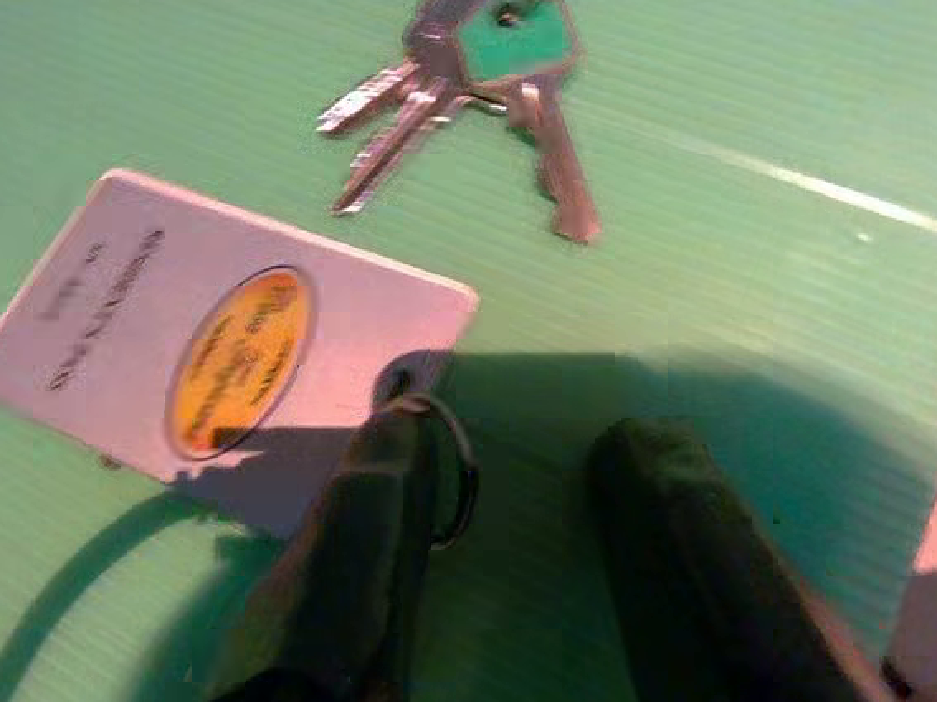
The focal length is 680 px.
The true width of the white card is 50 millimetres.
Measured from the camera, the keys is 119 millimetres away.
